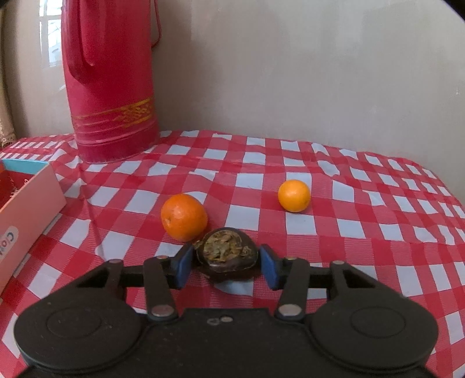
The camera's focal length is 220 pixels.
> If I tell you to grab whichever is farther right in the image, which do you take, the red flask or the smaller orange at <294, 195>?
the smaller orange
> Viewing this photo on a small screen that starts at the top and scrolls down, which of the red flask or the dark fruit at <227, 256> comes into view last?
the dark fruit
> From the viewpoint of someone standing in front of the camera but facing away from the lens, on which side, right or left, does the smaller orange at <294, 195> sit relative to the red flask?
right
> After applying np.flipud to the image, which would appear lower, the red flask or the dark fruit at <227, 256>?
the red flask
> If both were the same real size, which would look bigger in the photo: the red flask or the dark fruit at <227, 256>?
the dark fruit
